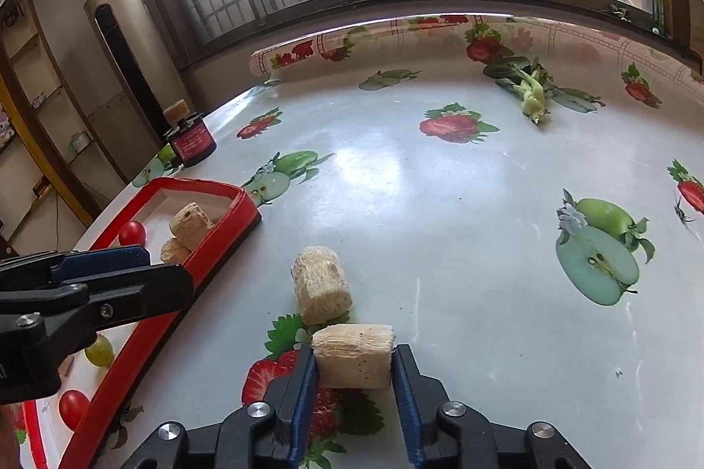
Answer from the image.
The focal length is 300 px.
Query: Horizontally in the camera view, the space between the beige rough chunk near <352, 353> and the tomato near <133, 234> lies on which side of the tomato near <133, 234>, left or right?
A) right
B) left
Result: A
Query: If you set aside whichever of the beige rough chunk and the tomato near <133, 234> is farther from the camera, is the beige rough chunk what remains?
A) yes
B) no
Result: A
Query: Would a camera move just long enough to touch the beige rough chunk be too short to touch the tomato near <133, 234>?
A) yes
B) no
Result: A
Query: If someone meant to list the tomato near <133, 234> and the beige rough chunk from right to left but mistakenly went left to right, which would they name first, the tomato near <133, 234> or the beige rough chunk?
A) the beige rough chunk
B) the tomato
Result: B
